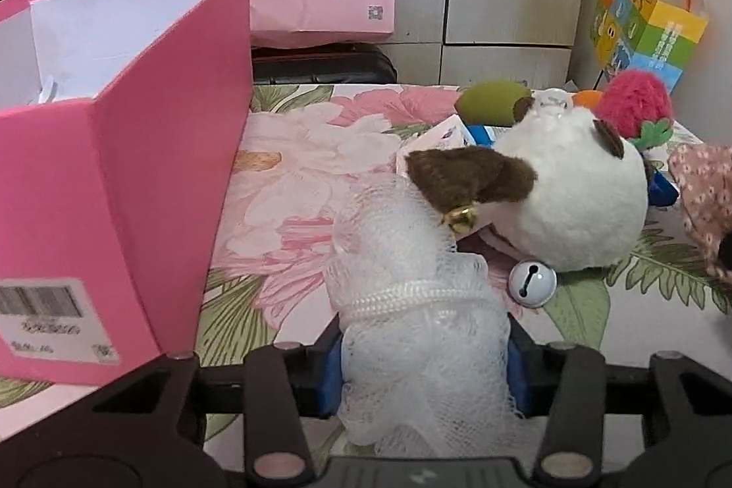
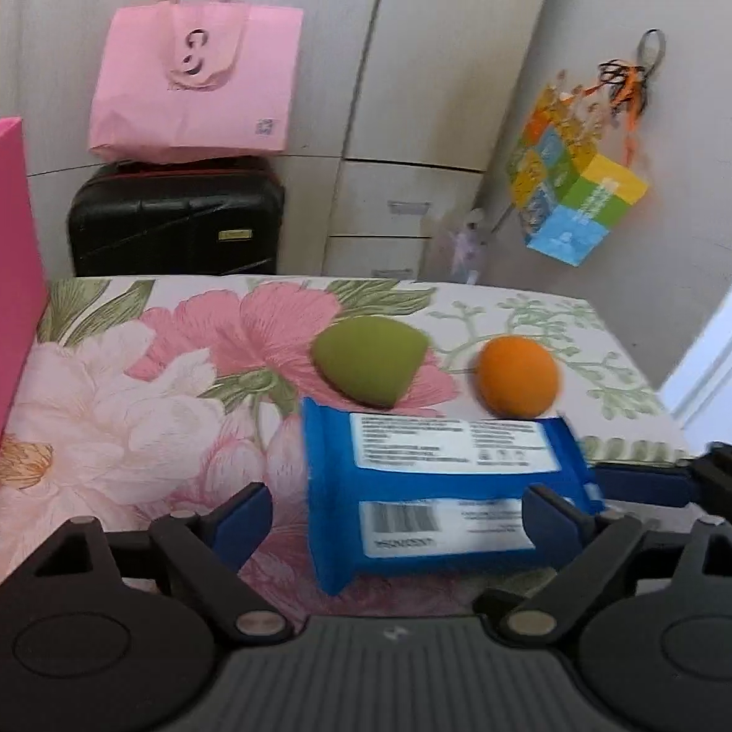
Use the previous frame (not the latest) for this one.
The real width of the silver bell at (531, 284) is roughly 0.8 inches.
